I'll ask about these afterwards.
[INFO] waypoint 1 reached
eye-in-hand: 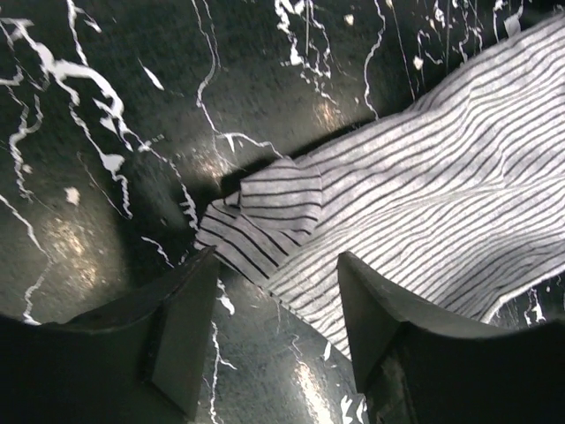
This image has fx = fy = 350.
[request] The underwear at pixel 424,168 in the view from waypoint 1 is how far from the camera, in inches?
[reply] 6.9
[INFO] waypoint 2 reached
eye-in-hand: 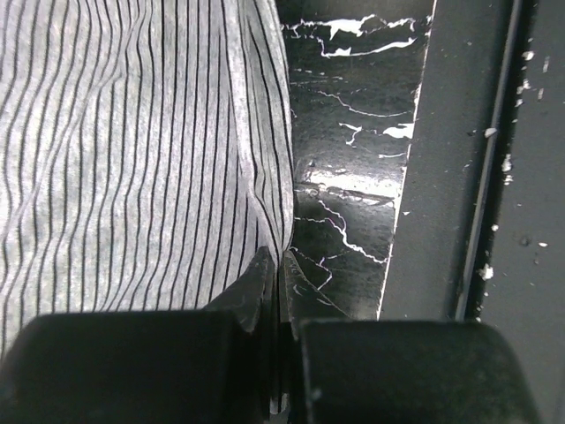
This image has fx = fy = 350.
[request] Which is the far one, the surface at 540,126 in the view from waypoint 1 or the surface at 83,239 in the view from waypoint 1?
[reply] surface at 540,126 in the view from waypoint 1
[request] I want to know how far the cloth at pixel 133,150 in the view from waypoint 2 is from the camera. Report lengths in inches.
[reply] 6.4
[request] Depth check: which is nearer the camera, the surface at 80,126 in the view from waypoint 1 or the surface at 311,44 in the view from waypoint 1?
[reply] surface at 80,126 in the view from waypoint 1
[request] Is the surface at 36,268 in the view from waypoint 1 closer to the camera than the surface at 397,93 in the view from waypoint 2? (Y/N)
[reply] Y
